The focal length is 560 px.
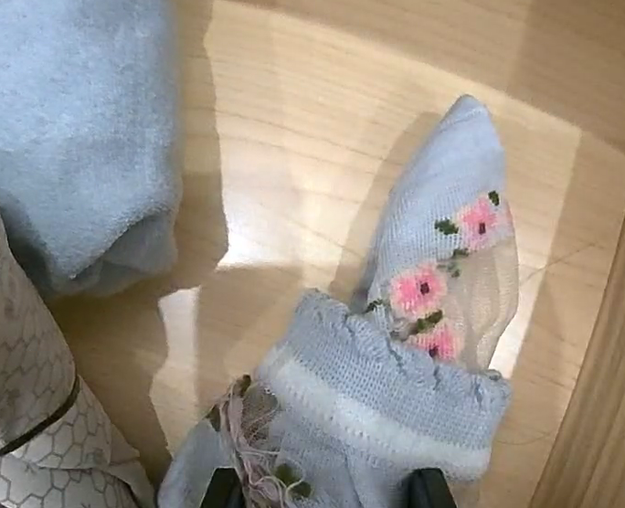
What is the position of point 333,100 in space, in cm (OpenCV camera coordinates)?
(0.5, -3.9, 13.8)

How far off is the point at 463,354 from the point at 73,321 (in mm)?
93

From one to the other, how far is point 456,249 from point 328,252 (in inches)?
1.31

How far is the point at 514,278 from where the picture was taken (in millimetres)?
121

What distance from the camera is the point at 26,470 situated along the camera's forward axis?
84mm

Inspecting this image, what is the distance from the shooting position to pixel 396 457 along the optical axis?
10.3cm

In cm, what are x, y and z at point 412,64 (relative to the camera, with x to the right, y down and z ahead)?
(2.5, -5.0, 14.0)

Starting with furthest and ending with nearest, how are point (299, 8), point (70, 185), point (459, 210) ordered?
1. point (299, 8)
2. point (459, 210)
3. point (70, 185)

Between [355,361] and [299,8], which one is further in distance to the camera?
[299,8]

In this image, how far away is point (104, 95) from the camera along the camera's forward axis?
0.305 ft

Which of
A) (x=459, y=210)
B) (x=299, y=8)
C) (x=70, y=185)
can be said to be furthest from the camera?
(x=299, y=8)

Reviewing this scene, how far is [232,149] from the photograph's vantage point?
0.136 metres

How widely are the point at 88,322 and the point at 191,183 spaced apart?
43 millimetres

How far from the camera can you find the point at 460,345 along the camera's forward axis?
0.112m

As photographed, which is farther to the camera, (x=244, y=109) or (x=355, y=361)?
(x=244, y=109)

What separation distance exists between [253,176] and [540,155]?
7.4cm

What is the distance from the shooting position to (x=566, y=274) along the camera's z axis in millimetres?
138

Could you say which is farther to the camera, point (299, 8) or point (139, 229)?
point (299, 8)

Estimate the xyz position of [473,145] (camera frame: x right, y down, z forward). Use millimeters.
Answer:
(34, -24, 117)

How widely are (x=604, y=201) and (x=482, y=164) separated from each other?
49 millimetres

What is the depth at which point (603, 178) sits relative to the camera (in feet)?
0.461

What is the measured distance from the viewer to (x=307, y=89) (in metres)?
0.138

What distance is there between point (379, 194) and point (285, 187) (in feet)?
0.075
